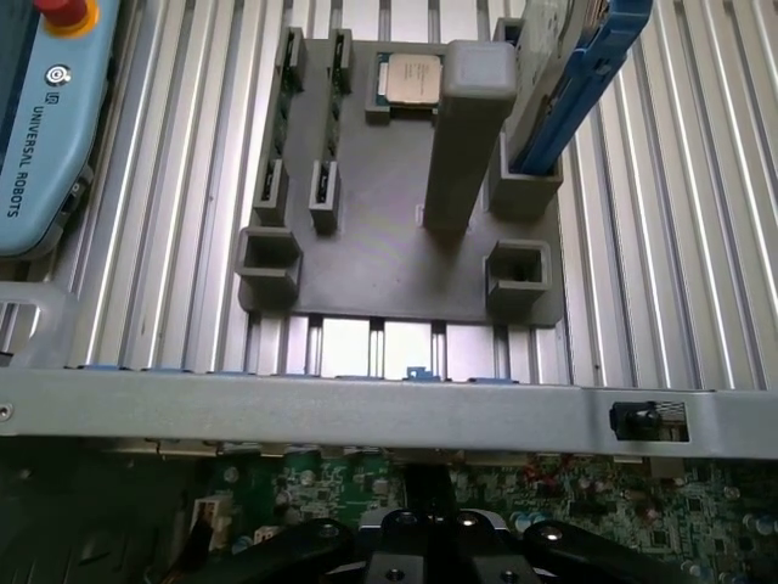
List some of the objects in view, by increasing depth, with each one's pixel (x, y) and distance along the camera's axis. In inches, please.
- green circuit board: [715, 521], 9.9 in
- silver metal server chassis: [666, 341], 11.9 in
- CPU processor chip: [410, 79], 13.5 in

